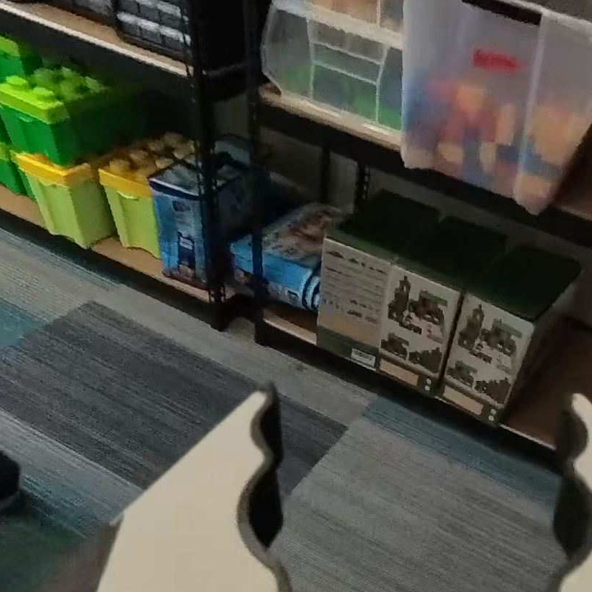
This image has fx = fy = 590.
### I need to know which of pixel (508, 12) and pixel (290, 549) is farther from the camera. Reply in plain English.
I'd go with pixel (290, 549).

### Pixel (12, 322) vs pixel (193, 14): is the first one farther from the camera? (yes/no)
Yes

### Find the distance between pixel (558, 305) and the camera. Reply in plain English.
Maybe 4.7 ft.

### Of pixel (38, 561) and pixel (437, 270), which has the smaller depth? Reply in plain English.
The nearer one is pixel (38, 561).

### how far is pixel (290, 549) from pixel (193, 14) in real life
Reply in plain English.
Roughly 3.8 ft in a straight line.

